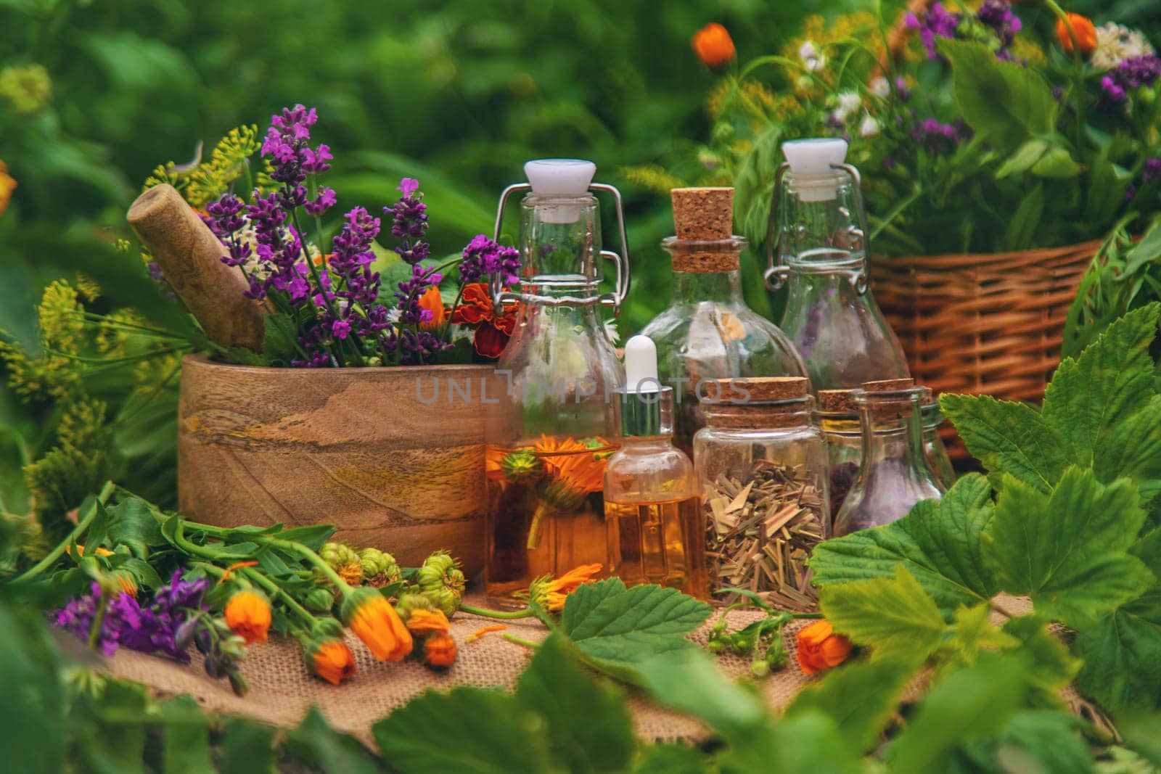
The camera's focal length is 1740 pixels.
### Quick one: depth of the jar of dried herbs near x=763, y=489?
703 millimeters

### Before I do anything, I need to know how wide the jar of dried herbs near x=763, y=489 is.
51 millimeters

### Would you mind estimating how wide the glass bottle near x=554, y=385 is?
51 millimeters

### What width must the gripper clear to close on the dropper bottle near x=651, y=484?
36 millimeters

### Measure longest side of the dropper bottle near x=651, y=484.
101 millimeters

